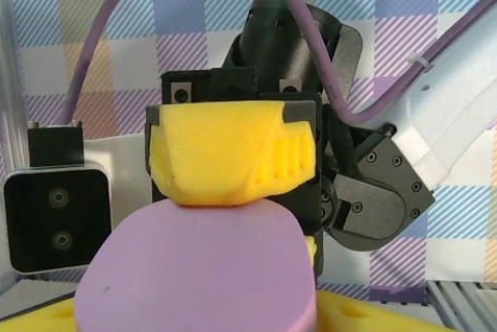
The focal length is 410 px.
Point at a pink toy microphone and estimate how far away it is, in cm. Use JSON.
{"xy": [196, 297], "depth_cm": 6.5}
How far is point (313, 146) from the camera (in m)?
0.125
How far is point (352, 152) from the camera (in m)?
0.239
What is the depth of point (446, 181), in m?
0.643
